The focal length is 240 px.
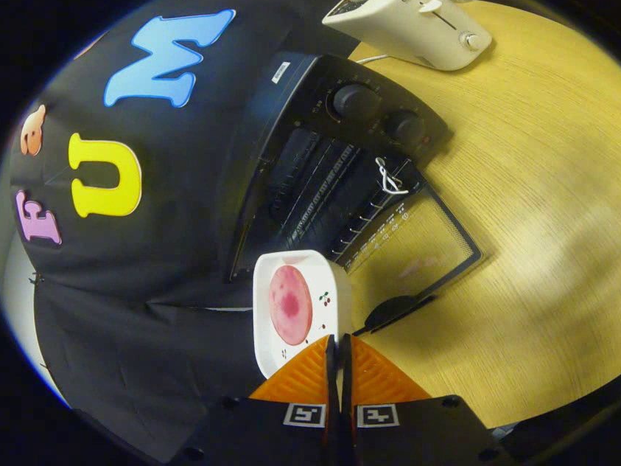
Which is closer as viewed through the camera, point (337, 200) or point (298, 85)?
point (298, 85)

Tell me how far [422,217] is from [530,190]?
0.448 ft

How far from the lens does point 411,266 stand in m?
0.267

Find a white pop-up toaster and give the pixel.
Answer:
(409, 23)

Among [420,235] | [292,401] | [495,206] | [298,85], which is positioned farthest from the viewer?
[420,235]

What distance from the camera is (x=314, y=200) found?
36.7cm

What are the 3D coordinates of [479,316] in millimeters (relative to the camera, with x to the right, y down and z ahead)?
(171, 100, 184)

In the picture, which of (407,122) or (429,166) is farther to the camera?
(429,166)

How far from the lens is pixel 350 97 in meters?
0.144

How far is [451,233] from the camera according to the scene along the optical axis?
225 mm

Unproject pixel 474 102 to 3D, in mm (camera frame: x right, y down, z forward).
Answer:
(198, -198, 202)

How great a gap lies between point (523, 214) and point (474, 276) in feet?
0.300

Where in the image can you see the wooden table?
(553, 192)

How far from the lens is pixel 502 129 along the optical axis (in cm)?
17.4

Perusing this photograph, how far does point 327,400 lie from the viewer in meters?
0.072

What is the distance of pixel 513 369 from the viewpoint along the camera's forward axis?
0.416 ft

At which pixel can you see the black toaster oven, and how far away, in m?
(340, 148), 0.314 m

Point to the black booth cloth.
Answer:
[148, 215]

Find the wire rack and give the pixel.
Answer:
[325,184]

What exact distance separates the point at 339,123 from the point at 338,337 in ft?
0.590

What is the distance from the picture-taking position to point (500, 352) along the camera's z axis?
14.9 centimetres

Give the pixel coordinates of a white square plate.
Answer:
(334,273)

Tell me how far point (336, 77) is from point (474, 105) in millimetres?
207
